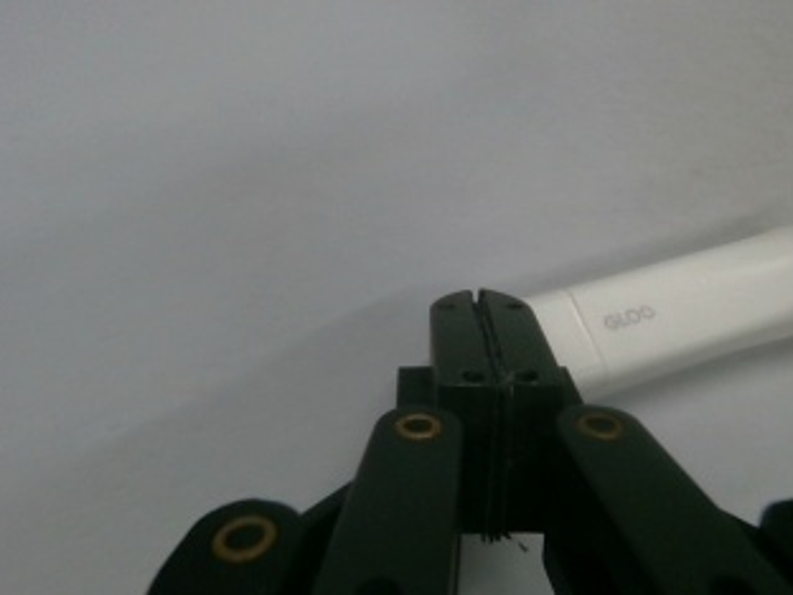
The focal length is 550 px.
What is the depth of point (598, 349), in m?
0.10
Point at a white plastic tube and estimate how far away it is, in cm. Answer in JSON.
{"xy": [781, 286], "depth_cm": 10.1}
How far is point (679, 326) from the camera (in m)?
0.10
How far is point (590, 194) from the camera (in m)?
0.14
